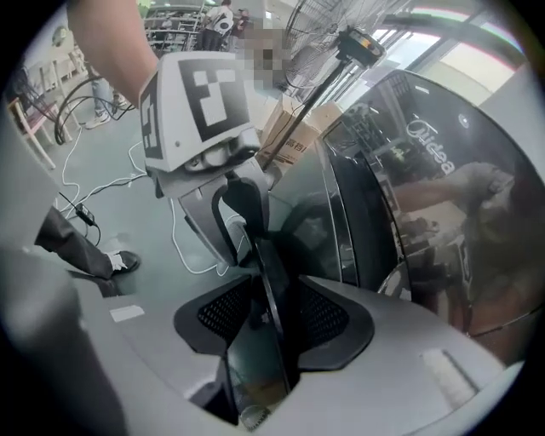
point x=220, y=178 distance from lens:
110 millimetres
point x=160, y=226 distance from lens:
560 millimetres
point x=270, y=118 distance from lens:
1051 millimetres
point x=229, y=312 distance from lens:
67 millimetres
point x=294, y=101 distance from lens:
913 millimetres
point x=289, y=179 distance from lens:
196 millimetres
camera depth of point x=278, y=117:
783 millimetres
